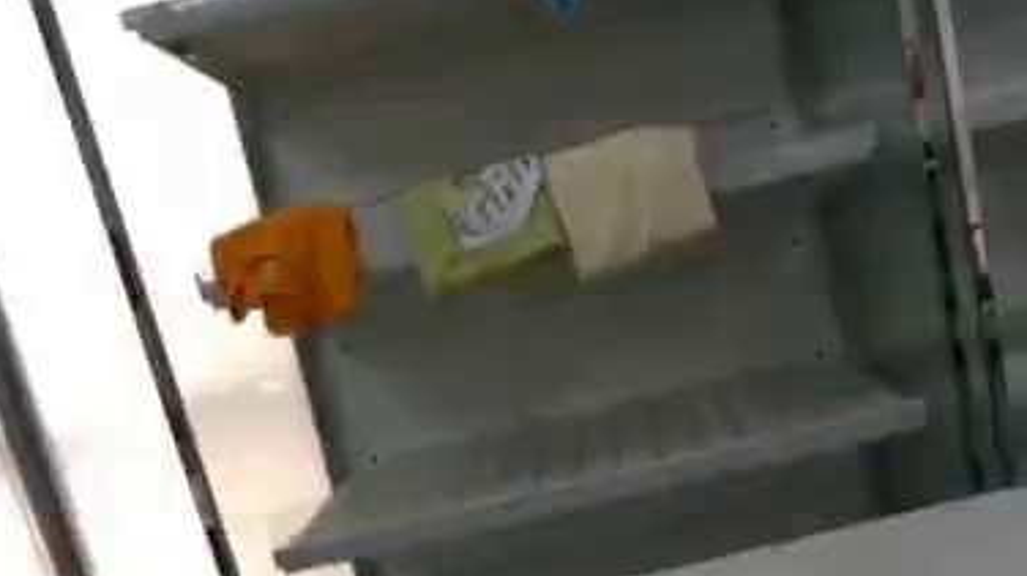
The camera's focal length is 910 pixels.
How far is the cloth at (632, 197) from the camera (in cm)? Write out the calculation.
True span ≈ 18.3 cm
Edges: (563, 220), (700, 175)
Span in pixels = sqrt((700 - 563)^2 + (220 - 175)^2) = 144 px
Depth = focal length * true span / span in pixels = 910 * 18.3 / 144 = 115.6 cm
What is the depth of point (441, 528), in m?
1.208
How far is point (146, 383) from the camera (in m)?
1.780
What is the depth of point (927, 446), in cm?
125.3
